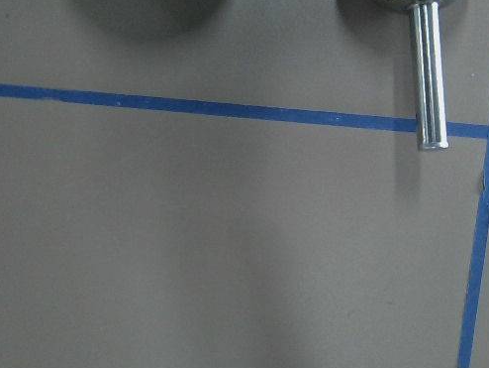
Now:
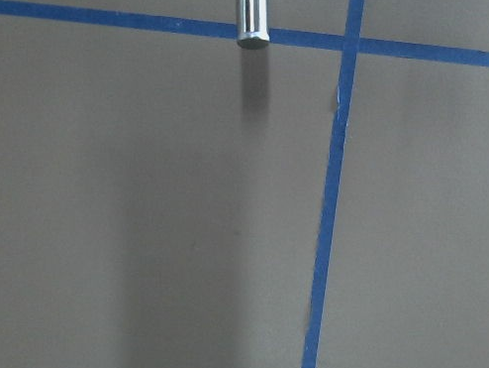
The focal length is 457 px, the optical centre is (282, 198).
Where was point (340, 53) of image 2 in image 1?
[485, 141]
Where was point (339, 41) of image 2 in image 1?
[484, 130]
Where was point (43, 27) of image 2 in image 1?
[213, 123]
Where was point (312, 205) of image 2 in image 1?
[459, 277]
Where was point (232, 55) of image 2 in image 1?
[386, 144]
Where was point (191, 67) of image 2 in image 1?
[349, 157]
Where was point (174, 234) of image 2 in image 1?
[332, 305]
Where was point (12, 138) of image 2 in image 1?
[184, 222]
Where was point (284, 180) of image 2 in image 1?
[434, 254]
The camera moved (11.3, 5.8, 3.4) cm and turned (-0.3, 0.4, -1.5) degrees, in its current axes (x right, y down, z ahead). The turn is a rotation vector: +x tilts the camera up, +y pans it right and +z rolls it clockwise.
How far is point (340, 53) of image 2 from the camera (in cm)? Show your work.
Same point in image 1: (485, 141)
Lens distortion: small
Corrected for the turn = (485, 141) rotated by (0.3, -0.4, 1.5) degrees = (483, 144)
Parallax in x = 483 - 340 = 143 px
Pixels from centre = 483 - 282 = 201 px
Depth = (focal length * move right - pixels from centre * move ahead) / parallax = (457 * 11.3 - 201 * 3.4) / 143 = (5164.1 - 683.4) / 143 = 4480.7 / 143 = 31.3 cm
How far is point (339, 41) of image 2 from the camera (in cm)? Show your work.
Same point in image 1: (484, 130)
Lens distortion: small
Corrected for the turn = (484, 130) rotated by (0.3, -0.4, 1.5) degrees = (482, 133)
Parallax in x = 482 - 339 = 143 px
Pixels from centre = 482 - 282 = 200 px
Depth = (focal length * move right - pixels from centre * move ahead) / parallax = (457 * 11.3 - 200 * 3.4) / 143 = (5164.1 - 680) / 143 = 4484.1 / 143 = 31.4 cm
